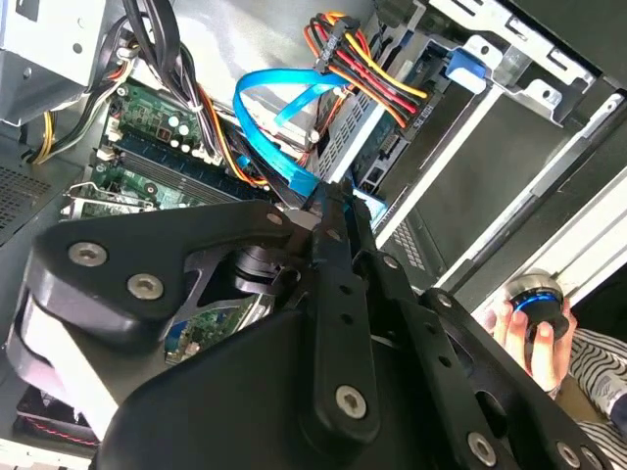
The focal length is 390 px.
- Tell me the distance from the viewpoint to the spot at pixel (x=496, y=150). Report lengths in metres.
- 0.244 metres
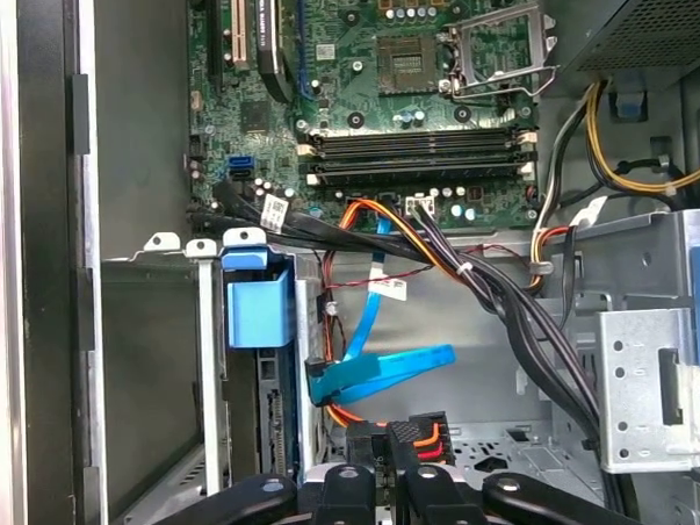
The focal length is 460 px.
- Tell me the distance from the viewpoint to the spot at pixel (x=324, y=105). Report lengths in metres.
- 0.325 metres
